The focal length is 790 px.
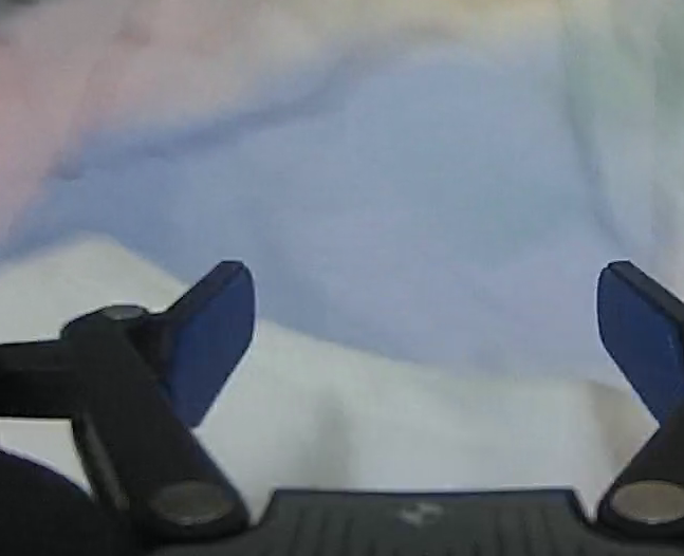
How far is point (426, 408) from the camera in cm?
22.4

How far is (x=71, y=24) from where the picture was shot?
1.487 feet

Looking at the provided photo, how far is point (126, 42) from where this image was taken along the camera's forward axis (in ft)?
1.42

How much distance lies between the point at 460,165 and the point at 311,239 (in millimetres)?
71

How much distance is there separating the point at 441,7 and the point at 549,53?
67mm

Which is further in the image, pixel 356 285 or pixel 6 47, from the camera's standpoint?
pixel 6 47

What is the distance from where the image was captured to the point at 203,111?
1.255 ft

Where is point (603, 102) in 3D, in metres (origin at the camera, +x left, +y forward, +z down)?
(-0.117, 0.327, -0.076)

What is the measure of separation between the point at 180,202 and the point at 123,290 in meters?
0.08

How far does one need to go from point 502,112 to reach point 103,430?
298mm

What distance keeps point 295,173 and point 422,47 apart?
10.2 centimetres

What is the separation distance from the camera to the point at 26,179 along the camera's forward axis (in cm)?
35.1

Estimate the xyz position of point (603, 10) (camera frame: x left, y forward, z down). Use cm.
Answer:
(-13.3, 36.3, -13.3)

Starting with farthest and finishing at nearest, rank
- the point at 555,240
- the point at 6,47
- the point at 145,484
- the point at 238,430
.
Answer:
the point at 6,47 > the point at 555,240 > the point at 238,430 > the point at 145,484

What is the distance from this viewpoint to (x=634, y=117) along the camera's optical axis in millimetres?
316

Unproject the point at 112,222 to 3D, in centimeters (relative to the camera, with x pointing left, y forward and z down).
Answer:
(10.0, 33.3, -2.1)

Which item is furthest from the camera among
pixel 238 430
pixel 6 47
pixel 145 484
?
pixel 6 47

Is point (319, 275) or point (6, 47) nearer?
point (319, 275)

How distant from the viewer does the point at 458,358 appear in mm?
261

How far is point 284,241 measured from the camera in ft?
1.03

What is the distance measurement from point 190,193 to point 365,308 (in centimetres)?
10.6

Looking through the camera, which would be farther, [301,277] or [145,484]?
[301,277]

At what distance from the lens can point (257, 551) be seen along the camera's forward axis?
0.06m
